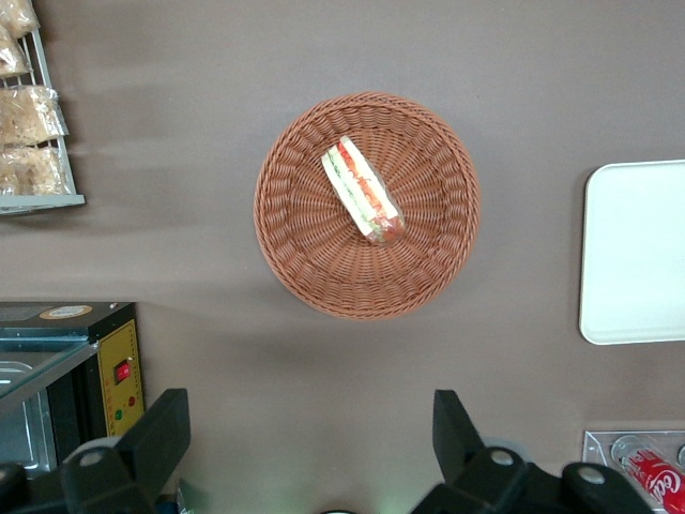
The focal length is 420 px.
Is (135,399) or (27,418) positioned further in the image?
(135,399)

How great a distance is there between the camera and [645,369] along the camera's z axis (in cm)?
63.9

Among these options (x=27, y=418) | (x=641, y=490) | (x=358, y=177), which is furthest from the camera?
(x=641, y=490)

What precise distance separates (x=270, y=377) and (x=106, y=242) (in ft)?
1.037

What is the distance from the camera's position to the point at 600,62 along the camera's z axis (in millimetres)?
558

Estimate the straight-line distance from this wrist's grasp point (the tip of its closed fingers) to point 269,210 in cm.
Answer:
42.0

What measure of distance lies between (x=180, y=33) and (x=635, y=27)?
1.992 feet

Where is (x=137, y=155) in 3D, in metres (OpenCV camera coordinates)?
(-0.295, -0.151, 0.586)

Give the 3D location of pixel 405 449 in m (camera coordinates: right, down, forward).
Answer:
(0.096, 0.300, 0.666)

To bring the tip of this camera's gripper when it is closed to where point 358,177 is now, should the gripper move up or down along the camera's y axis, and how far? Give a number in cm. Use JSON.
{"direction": "up", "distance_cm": 15.4}

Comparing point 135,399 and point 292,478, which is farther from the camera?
point 292,478

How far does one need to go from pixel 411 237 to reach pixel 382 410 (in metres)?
0.279

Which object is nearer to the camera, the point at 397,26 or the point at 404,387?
the point at 397,26

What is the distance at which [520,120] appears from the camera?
573 millimetres

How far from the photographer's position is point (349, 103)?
1.688 ft

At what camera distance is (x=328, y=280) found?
0.596 meters

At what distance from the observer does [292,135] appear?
52.4cm

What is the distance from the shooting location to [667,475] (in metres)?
0.571

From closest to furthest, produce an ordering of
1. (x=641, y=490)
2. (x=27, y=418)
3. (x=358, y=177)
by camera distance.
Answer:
(x=358, y=177)
(x=27, y=418)
(x=641, y=490)

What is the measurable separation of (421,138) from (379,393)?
385mm

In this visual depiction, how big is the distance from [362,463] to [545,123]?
584mm

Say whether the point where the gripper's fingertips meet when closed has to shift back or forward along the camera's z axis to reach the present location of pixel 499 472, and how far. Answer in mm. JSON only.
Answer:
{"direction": "back", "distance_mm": 66}

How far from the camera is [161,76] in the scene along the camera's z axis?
566 millimetres

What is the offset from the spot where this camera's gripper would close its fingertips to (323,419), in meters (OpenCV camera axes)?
(-0.022, 0.196, 0.494)

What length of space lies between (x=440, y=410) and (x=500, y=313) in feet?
1.738

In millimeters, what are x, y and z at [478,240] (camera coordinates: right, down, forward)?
(194, -32, 604)

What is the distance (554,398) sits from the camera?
64.9 centimetres
